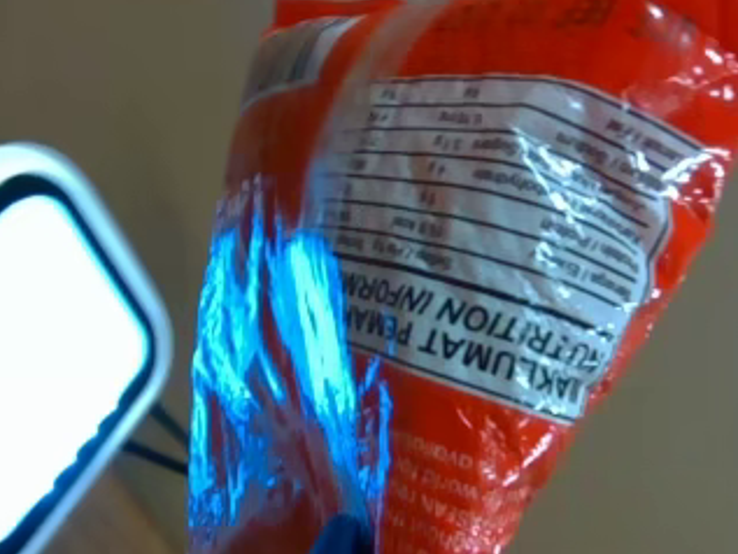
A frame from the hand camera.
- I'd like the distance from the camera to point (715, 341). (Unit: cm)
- Approx. 30.0 centimetres
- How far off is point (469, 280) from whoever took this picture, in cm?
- Approx. 6.8 centimetres
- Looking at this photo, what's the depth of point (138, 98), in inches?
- Approx. 10.9 inches
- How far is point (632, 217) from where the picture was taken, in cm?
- Approx. 6.5 centimetres
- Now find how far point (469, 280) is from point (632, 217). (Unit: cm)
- Approx. 1.5 centimetres
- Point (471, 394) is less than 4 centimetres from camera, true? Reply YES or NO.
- NO
